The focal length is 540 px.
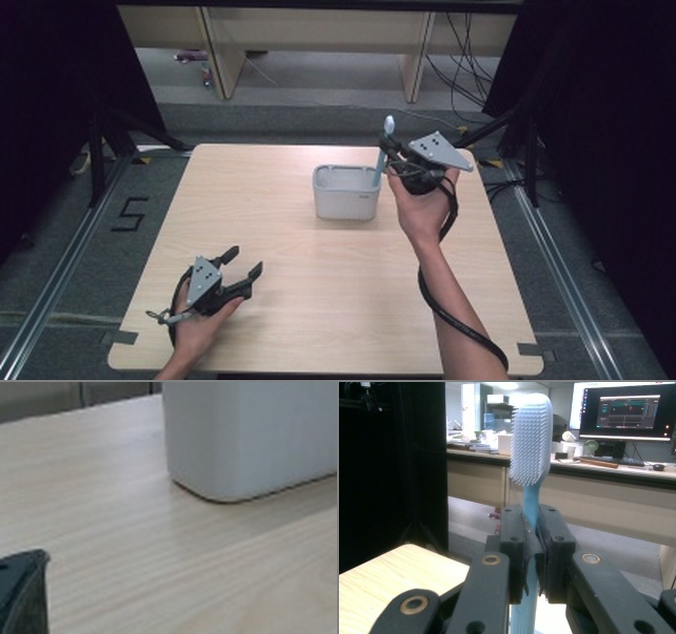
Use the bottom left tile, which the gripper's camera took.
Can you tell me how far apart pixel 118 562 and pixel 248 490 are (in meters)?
0.092

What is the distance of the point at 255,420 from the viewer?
28.9 cm

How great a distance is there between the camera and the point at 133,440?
42.1 cm

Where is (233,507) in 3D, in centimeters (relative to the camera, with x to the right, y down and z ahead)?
(3.6, 0.0, 30.7)

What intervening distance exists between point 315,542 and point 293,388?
0.084m

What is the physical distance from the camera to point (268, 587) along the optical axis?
233 millimetres

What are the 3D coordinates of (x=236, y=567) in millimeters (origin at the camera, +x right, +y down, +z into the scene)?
(31, 28, 248)

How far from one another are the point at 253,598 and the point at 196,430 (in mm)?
109

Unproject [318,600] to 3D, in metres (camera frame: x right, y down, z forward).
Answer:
(0.062, 0.038, 0.224)

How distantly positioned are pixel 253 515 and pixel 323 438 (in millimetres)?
67

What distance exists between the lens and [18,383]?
5.057ft

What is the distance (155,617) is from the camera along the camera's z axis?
8.48 inches

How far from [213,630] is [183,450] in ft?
0.445

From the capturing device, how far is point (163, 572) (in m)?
0.247

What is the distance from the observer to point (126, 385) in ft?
5.693

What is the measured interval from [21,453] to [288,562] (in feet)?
0.769

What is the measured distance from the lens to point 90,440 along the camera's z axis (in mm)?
424

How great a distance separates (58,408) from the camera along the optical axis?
64.45 inches
